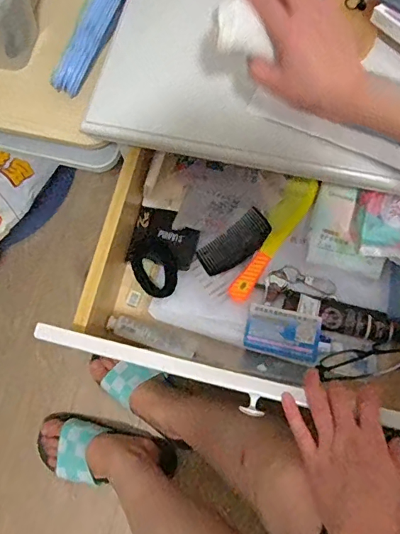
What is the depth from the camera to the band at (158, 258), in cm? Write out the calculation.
Opposite edges: (153, 237), (154, 298)
True span parallel to the image plane ≈ 8.0 cm
Span in pixels = sqrt((154 - 153)^2 + (298 - 237)^2) = 61 px
Focal length ≈ 450 px
Distance = focal length * true span / span in pixels = 450 * 8.0 / 61 = 59.0 cm
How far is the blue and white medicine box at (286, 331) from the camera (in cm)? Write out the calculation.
Opposite edges: (245, 325), (319, 343)
True span parallel to the image plane ≈ 9.4 cm
Span in pixels = sqrt((319 - 245)^2 + (343 - 325)^2) = 76 px
Distance = focal length * true span / span in pixels = 450 * 9.4 / 76 = 55.7 cm
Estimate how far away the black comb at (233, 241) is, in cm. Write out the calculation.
Opposite edges: (204, 270), (268, 220)
True span parallel to the image plane ≈ 10.8 cm
Span in pixels = sqrt((268 - 204)^2 + (270 - 220)^2) = 81 px
Distance = focal length * true span / span in pixels = 450 * 10.8 / 81 = 60.0 cm
